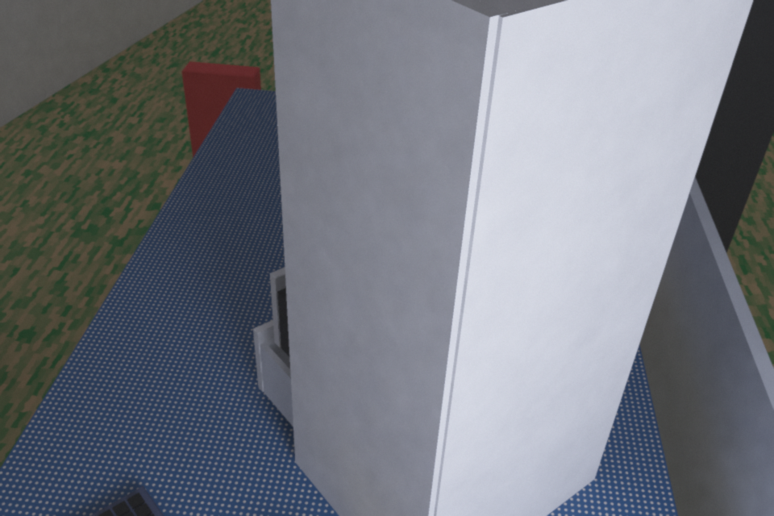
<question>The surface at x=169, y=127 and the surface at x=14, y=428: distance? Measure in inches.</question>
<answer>67.0</answer>
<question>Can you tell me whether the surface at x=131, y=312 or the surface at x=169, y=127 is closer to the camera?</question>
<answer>surface at x=131, y=312</answer>
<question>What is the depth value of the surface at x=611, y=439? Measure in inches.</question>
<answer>41.8</answer>
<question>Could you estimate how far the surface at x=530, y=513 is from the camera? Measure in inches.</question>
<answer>36.2</answer>
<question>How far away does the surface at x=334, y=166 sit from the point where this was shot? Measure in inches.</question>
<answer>25.7</answer>
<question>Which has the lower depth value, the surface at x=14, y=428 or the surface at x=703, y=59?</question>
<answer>surface at x=703, y=59</answer>
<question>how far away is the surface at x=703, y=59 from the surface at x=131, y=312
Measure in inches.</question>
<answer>37.0</answer>
